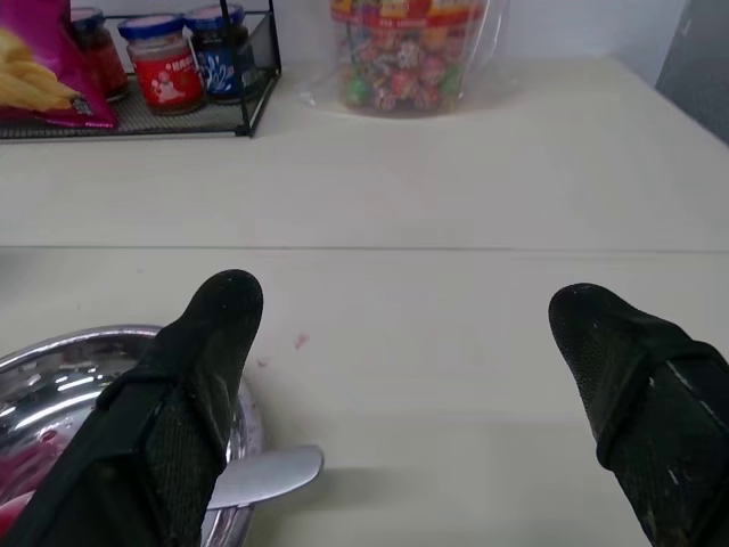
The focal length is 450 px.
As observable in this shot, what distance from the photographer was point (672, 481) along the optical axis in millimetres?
65

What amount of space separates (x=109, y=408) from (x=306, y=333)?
16.2 centimetres

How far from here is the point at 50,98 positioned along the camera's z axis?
40.1cm

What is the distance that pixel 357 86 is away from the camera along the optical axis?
1.411 feet

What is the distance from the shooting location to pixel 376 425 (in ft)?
0.60

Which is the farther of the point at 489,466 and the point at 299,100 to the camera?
the point at 299,100

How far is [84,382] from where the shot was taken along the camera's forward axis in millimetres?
191

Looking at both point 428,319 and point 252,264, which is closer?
point 428,319

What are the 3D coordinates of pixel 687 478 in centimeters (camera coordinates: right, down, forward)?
(4.6, 2.8, 6.2)

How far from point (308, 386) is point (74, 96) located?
38.0cm

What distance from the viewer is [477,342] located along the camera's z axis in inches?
8.53

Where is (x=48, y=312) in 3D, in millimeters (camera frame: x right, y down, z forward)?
(-169, 21, 243)

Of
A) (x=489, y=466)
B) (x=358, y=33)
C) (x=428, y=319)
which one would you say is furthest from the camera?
(x=358, y=33)

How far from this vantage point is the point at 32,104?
40.5cm

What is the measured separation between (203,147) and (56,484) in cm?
38.6

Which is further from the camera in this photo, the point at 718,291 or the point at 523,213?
the point at 523,213

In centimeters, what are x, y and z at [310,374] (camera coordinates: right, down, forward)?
(-2.1, 4.5, 20.3)

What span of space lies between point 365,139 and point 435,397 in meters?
0.27

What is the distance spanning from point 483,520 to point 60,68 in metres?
0.47

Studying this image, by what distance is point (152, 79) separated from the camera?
42.6 centimetres

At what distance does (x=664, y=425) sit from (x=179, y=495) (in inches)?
2.85

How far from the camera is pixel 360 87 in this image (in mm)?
428

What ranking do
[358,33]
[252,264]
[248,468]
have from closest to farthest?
1. [248,468]
2. [252,264]
3. [358,33]
